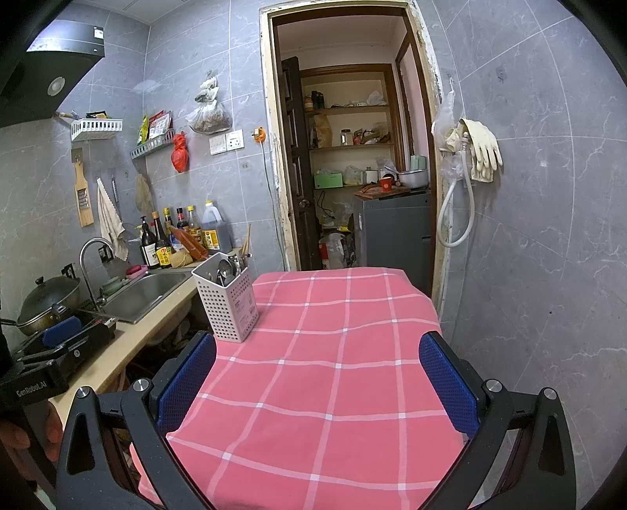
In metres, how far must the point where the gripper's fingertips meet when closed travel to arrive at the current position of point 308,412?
0.24

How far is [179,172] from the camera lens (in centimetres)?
96.2

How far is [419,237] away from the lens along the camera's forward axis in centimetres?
136.7

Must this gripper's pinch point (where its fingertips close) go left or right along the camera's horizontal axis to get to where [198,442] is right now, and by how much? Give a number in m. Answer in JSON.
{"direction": "left", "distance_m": 0.158}

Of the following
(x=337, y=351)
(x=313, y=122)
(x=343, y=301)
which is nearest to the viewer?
(x=337, y=351)

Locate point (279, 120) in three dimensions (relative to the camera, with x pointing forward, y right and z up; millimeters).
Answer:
(906, -153, 623)

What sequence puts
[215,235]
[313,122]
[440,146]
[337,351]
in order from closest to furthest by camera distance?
[337,351] → [440,146] → [215,235] → [313,122]

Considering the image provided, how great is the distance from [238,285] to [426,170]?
140.9cm

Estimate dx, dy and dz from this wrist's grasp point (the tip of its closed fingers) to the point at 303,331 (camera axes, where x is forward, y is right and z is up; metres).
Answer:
(0.374, -0.026, -0.106)

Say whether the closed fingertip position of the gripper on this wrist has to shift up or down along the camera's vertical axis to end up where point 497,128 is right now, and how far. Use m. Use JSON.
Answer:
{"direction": "up", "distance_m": 0.498}

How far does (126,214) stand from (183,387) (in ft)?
4.11

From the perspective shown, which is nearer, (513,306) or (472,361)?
(513,306)

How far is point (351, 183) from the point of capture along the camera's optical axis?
2.13m

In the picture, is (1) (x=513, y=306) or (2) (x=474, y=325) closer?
(1) (x=513, y=306)

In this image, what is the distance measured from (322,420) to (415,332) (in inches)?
9.56

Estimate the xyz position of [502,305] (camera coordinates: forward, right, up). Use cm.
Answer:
(66.0, 67.0, -14.6)

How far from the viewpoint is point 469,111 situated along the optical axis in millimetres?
686

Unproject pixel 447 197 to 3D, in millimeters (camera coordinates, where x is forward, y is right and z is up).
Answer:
(797, 507, 257)

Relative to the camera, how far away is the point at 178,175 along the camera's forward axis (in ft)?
3.34

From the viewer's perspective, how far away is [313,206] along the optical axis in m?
1.87

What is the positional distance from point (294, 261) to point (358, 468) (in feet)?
3.19

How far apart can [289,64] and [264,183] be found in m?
1.24

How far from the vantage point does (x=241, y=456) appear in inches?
8.30

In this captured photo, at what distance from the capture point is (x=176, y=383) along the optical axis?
6.9cm

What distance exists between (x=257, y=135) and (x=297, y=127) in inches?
34.03

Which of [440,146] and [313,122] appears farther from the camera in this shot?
[313,122]

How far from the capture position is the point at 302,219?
1.85 metres
